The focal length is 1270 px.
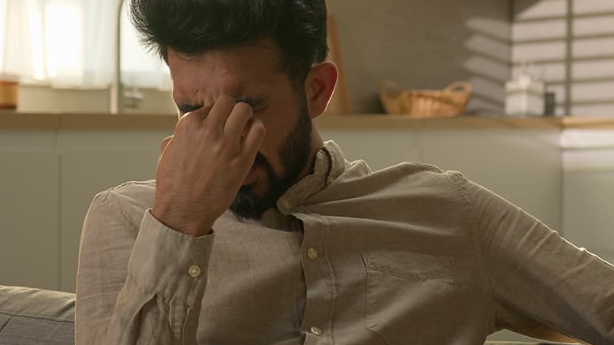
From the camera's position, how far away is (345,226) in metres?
1.64

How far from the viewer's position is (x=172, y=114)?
3866 mm

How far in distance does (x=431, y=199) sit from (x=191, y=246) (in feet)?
1.31

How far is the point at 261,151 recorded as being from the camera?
1.63m

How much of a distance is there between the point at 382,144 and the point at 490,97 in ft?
5.60

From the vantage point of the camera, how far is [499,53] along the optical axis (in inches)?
235

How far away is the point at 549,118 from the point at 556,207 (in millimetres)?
375

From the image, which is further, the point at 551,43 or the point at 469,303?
the point at 551,43

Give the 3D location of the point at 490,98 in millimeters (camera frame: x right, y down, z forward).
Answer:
(854, -343, 5954)

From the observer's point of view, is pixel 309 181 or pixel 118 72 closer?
pixel 309 181

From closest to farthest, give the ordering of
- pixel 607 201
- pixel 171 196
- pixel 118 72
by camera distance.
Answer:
pixel 171 196 < pixel 118 72 < pixel 607 201

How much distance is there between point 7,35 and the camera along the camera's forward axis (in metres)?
4.09

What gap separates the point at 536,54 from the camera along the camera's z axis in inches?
235

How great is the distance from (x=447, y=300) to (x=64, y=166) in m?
2.02

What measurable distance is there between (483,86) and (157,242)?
461 centimetres

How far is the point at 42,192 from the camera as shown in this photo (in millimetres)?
3385

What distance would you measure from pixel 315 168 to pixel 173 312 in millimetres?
361

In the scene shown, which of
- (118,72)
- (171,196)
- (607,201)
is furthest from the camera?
(607,201)

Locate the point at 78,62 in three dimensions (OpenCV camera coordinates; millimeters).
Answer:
(-775, -372, 4302)

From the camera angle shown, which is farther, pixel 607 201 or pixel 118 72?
pixel 607 201

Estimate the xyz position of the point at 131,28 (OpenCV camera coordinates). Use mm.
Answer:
(-606, -495, 4383)

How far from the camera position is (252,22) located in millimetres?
1607

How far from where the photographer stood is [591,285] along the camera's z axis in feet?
5.26
